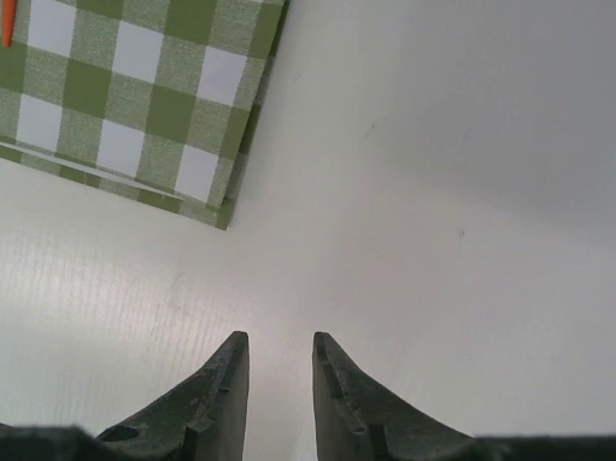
- measured fingertip distance to the slim orange utensil: 23.3 cm
- lateral gap from the jaws to the cloth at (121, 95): 8.4 cm to the left
- approach-axis distance from fingertips to the cloth: 15.7 cm
